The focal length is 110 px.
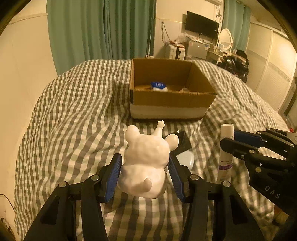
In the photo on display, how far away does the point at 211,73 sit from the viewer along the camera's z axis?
40.3 centimetres

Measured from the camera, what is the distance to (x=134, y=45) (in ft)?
5.758

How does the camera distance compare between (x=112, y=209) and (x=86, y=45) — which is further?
(x=86, y=45)

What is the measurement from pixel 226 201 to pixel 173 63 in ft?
1.321

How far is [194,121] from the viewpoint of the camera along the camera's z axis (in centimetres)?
31.2

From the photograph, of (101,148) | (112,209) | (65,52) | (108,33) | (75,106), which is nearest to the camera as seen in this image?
(112,209)

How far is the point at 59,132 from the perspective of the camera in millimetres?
186

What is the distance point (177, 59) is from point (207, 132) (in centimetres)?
175.5

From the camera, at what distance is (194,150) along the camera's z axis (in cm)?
24.9

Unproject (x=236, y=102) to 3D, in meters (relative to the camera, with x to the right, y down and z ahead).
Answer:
(0.306, -0.082, 0.282)

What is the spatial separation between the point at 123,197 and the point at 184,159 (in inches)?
5.66

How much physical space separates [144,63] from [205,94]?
8.82 inches

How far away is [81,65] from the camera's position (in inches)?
14.11

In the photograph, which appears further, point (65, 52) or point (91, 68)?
point (65, 52)

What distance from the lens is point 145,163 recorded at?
0.303 ft

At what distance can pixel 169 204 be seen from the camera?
0.140 meters

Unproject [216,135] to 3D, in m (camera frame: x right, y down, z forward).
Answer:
(0.191, 0.021, 0.259)
